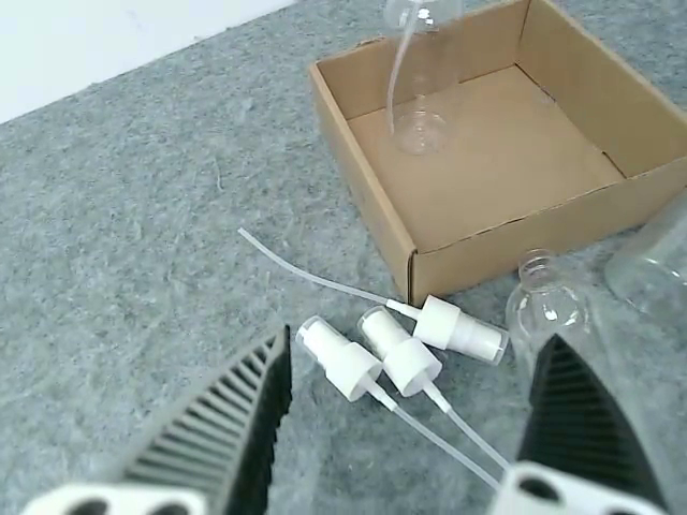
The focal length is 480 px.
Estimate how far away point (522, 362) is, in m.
0.235
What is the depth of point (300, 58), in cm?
43.2
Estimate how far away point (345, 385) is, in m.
0.226
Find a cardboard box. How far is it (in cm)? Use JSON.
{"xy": [537, 230], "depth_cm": 24.6}
